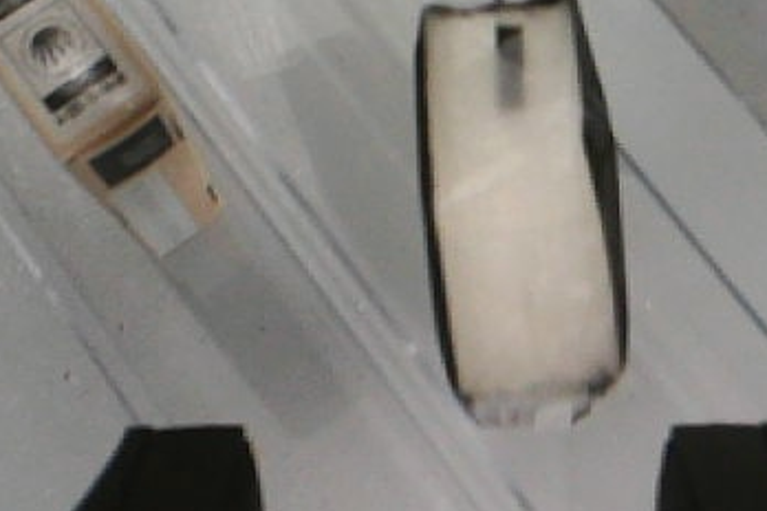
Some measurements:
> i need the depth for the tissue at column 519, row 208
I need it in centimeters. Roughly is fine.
About 15 cm
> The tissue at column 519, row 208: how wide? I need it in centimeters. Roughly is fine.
About 3 cm
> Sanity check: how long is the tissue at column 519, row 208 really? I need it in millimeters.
About 56 mm
